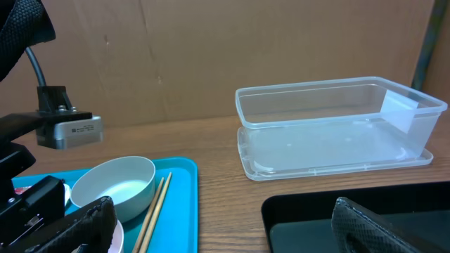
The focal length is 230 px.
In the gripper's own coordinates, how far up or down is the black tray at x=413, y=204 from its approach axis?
14.5 cm down

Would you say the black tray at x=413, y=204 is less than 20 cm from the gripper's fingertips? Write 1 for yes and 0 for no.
0

